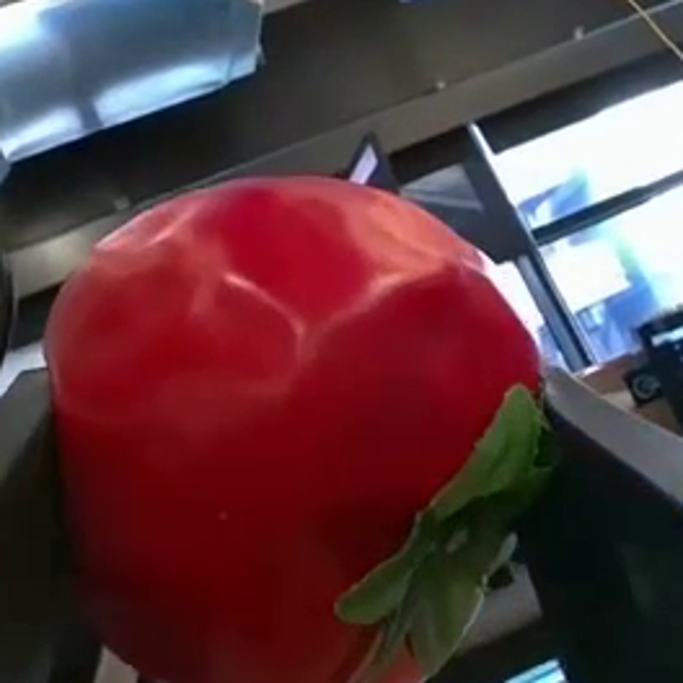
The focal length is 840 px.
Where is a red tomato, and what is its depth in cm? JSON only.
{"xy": [293, 350], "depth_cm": 8.4}
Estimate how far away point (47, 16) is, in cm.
290.6
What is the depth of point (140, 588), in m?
0.086
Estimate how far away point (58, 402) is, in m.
0.092
